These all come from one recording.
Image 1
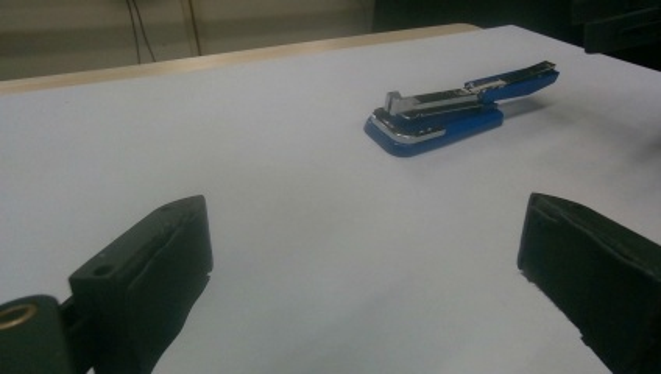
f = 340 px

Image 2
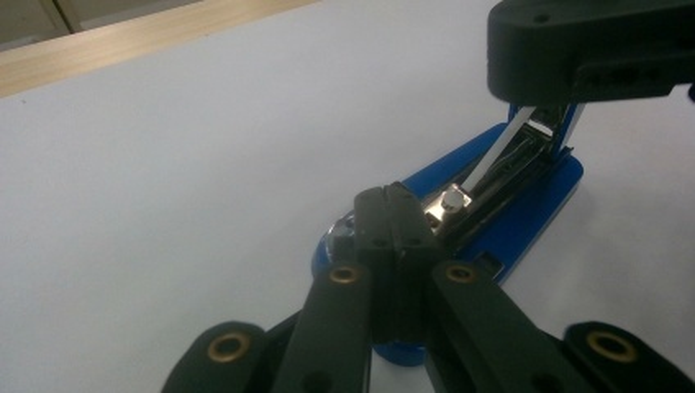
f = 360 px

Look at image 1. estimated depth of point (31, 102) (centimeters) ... 30
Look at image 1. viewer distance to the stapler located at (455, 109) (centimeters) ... 29
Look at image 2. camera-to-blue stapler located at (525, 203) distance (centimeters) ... 15
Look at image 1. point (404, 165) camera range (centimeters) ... 27
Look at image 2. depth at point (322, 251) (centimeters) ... 13
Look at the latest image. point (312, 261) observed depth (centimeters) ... 14
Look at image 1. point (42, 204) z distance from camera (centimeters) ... 21
